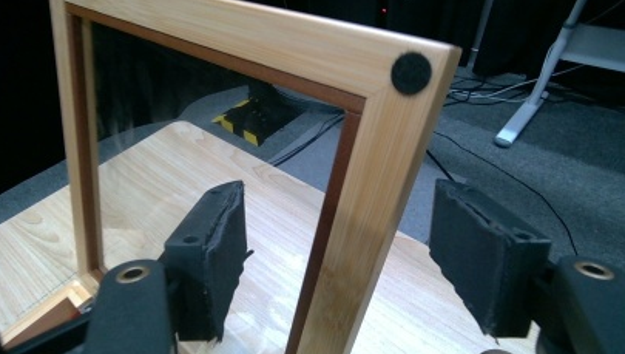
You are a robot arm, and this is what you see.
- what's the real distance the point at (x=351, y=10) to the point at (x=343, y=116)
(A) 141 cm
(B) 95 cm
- (A)
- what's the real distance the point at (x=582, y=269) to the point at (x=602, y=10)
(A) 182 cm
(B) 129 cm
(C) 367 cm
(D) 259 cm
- (A)
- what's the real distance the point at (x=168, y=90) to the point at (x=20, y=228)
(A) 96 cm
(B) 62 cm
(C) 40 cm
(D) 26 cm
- (C)
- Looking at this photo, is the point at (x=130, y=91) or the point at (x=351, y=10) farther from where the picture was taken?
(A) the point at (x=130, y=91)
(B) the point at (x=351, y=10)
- (B)
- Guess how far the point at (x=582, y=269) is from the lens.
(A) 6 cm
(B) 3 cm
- (A)
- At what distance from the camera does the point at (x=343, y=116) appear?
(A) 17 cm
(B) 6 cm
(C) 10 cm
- (C)
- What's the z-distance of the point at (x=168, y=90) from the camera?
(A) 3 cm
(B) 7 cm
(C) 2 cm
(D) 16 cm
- (D)
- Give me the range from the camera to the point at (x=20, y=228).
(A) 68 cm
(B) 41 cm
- (B)
